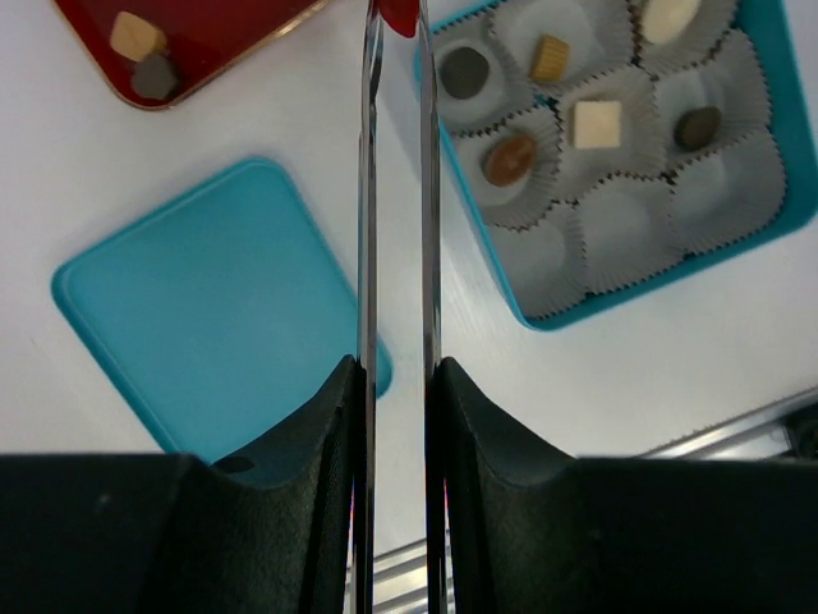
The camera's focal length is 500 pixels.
distance camera the chocolate at (464, 69)
Roughly is fine. Tell me briefly.
Answer: The depth of the chocolate at (464, 69) is 12 inches.
Compared with the jaws, is the red tray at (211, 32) on the left or the right? Answer in a sentence.
Answer: In this image, the red tray sits on the gripper's left.
Does the cream square at (597, 118) lie closer than 20 inches to the tips of the claw? True or false?
Answer: true
How far into the scene is the red tray, counting from the camera? Roughly is fine. Answer in a sentence.
Answer: From the lens, the red tray is about 12 inches away.
Does the extended centerline of the gripper come within 1 inch of the chocolate at (464, 69)? True or false?
Answer: false
